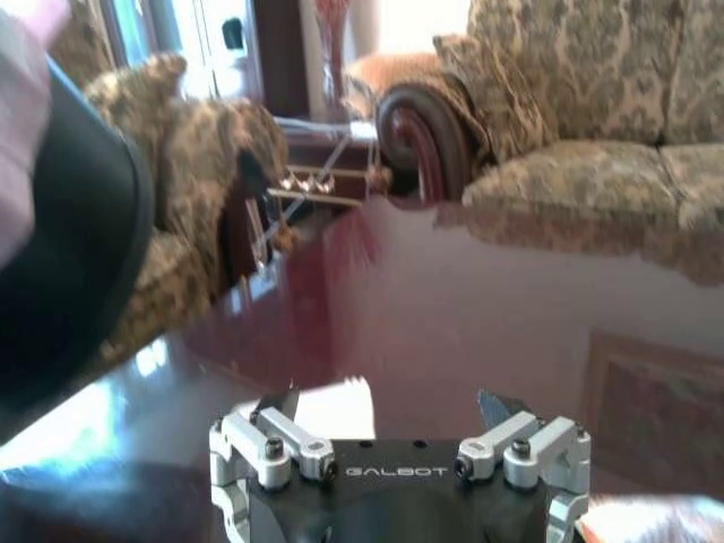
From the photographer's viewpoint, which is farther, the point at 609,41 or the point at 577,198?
the point at 609,41

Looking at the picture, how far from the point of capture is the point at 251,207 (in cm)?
105.3

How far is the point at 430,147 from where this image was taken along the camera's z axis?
1.190m

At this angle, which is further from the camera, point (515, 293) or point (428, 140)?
point (428, 140)

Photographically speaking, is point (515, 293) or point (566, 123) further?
point (566, 123)

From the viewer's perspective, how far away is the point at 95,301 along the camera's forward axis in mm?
283

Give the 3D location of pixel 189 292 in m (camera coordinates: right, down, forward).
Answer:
(-0.425, 0.023, 0.883)

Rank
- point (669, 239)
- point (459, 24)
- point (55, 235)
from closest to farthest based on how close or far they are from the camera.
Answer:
1. point (55, 235)
2. point (669, 239)
3. point (459, 24)

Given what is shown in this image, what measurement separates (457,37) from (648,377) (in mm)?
1137

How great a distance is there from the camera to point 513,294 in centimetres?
47.0

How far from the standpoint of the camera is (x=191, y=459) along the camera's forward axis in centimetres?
30.4

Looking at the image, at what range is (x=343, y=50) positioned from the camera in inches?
83.36

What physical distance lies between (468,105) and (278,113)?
140.9 centimetres

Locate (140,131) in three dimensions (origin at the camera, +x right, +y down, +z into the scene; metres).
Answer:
(-0.593, -0.292, 0.962)

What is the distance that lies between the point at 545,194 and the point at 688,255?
530 mm

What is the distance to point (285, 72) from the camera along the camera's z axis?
2277mm

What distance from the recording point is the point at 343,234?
0.679 metres

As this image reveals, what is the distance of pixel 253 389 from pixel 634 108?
5.070 ft

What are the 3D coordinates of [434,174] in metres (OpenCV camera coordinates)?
(0.226, -0.258, 1.210)

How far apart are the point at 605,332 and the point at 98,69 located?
5.074 ft

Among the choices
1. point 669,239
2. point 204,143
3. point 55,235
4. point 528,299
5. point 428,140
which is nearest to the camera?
point 55,235

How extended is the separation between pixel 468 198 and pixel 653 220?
18.22 inches

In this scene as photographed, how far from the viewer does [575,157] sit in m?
1.154
